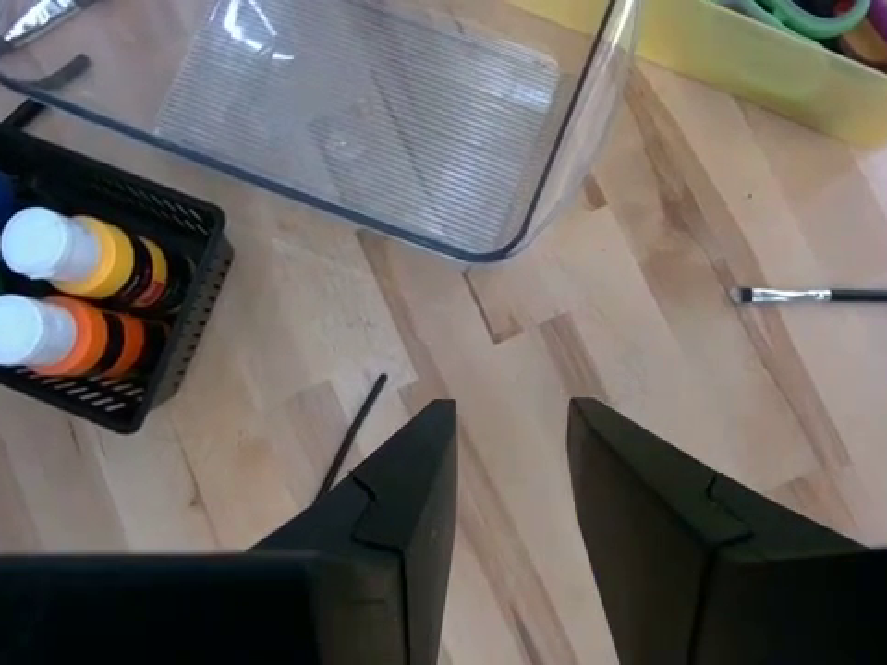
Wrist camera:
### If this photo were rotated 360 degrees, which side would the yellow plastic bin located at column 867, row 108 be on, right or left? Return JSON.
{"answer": "right"}

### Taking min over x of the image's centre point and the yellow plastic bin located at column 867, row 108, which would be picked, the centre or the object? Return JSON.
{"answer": "the centre"}

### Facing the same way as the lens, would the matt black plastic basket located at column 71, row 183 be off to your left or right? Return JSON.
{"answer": "left"}

